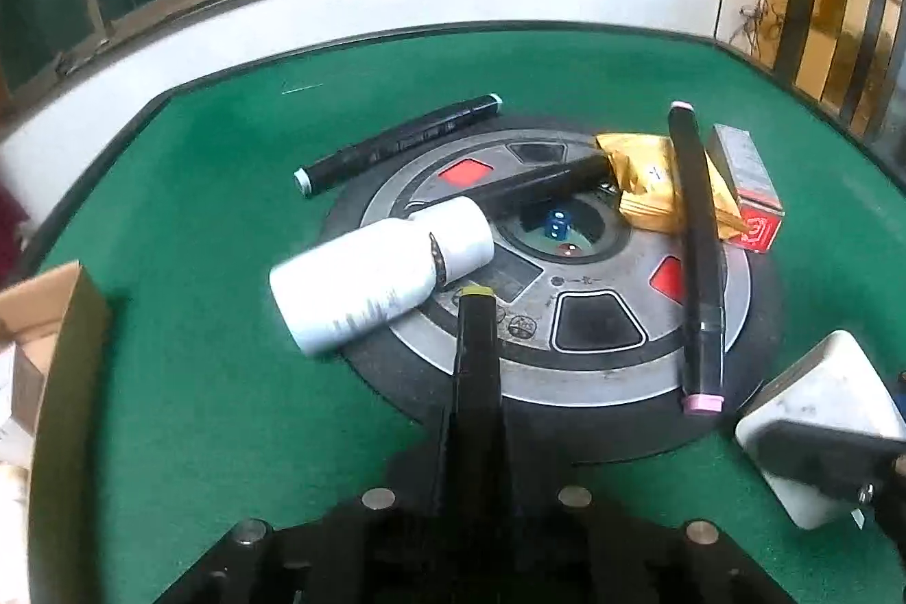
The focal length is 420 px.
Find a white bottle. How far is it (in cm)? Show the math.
Pixel: (379, 275)
Edge pixels: (364, 225), (406, 314)
Size in pixels = √((406 - 364)² + (314 - 225)²) = 98 px
True size ≈ 3.6 cm
Distance from the camera = focal length · true size / size in pixels = 420 · 3.6 / 98 = 15.4 cm
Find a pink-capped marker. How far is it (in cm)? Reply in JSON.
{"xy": [695, 258], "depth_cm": 15.0}
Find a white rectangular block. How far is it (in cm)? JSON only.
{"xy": [824, 388], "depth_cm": 9.1}
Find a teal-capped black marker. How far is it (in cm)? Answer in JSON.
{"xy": [399, 141], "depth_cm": 24.4}
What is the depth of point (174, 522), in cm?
10.7
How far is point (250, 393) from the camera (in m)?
0.142
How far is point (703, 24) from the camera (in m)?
0.947
